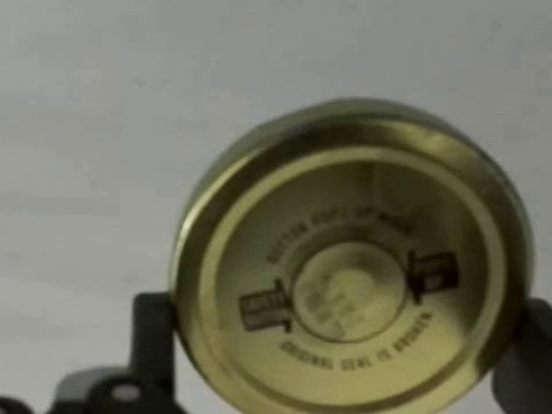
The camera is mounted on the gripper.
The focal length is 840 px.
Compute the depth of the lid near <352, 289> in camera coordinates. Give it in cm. The range from the camera to the lid near <352, 289> is 15.1 centimeters.
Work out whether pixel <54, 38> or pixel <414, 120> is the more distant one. Seen from the camera, of pixel <54, 38> and pixel <414, 120> the further one is pixel <54, 38>.
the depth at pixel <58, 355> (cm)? Pixel <58, 355> has a depth from the camera of 27.8 centimeters.
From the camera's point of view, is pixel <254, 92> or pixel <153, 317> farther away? When pixel <153, 317> and pixel <254, 92> are compared by camera distance, the farther is pixel <254, 92>.
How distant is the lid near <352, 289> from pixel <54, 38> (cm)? Taking depth into account, pixel <54, 38> and the lid near <352, 289> are 11.7 centimeters apart.
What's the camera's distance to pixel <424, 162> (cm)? Pixel <424, 162> has a depth from the camera of 14.3 centimeters.
